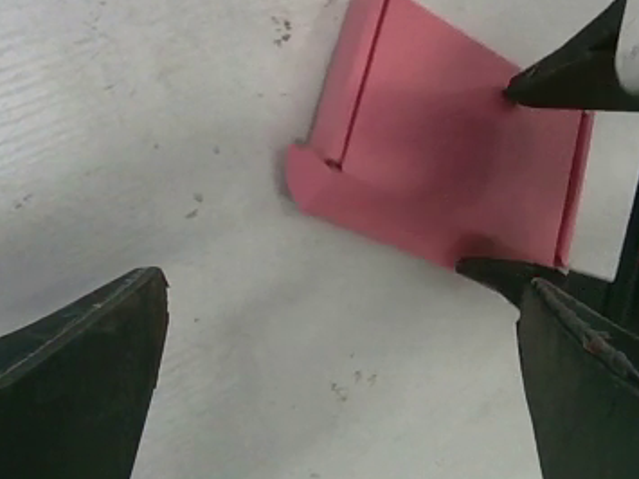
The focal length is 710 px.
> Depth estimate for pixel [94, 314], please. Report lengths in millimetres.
118 mm
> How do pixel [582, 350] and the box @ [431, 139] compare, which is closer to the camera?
Pixel [582, 350]
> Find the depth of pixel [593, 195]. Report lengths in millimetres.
367 mm
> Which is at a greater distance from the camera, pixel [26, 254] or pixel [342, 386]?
Pixel [342, 386]
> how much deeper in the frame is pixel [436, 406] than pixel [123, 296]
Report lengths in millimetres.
200 mm
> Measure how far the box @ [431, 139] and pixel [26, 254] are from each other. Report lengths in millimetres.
159 mm
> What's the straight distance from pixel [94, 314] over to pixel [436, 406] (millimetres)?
237 mm
